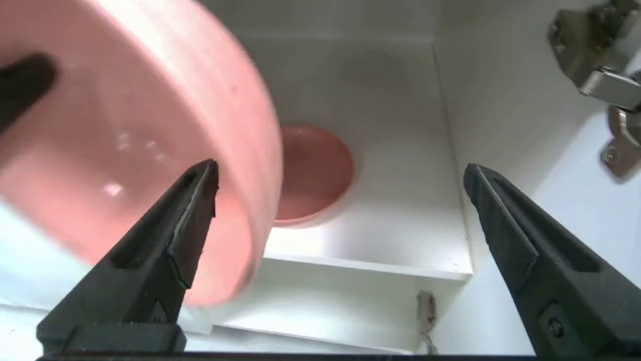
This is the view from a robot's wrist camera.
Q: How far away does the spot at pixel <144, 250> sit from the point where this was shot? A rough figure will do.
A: 8 cm
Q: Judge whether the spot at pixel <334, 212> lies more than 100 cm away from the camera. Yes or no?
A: No
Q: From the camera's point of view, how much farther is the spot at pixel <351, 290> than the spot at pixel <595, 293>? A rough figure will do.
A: 54 cm
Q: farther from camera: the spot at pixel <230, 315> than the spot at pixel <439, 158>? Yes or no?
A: Yes
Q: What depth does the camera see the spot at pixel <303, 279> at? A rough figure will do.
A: 62 cm
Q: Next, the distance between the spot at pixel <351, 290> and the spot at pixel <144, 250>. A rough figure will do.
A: 57 cm
